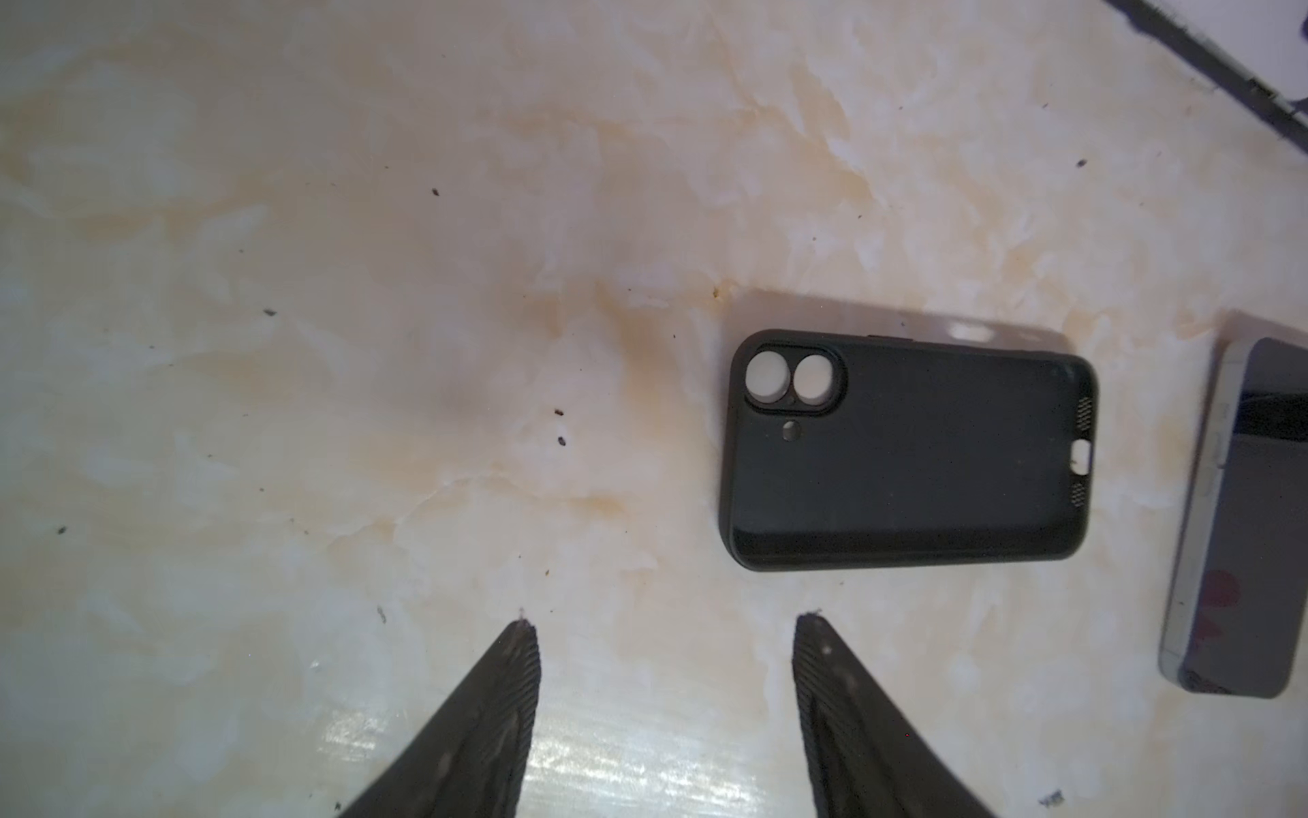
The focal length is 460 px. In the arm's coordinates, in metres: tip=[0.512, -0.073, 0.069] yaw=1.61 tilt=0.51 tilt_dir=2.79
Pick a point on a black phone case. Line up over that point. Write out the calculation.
Black phone case: at (915, 472)
Spot straight below the gripper: (621, 558)
Error right in the picture ≈ 0.109 m
Error up in the picture ≈ 0.023 m
Picture right, in the arm's axes = (cos(yaw), sin(yaw)) = (cos(1.61), sin(1.61)) = (-0.039, 0.999)
Picture up, in the arm's axes = (-sin(yaw), cos(yaw)) = (-0.999, -0.039)
Move = error right × picture right + error up × picture up = 0.109 × (-0.039, 0.999) + 0.023 × (-0.999, -0.039) = (-0.027, 0.108) m
New position = tip + move = (0.512, -0.073) + (-0.027, 0.108) = (0.485, 0.035) m
Length of the move = √((-0.027)² + 0.108²) = 0.111 m
Lined up before the move (within 0.02 m)? 0.111 ≥ 0.02, so no
